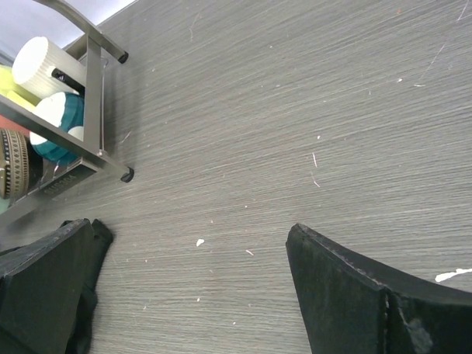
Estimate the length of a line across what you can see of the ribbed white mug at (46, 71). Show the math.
Physical span ≈ 11.6 cm
Opposite edges: (19, 52), (76, 93)
Span in the image = √((76 - 19)² + (93 - 52)²) = 70 px
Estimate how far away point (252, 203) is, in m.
0.36
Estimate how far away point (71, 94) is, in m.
0.50
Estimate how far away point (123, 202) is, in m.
0.49
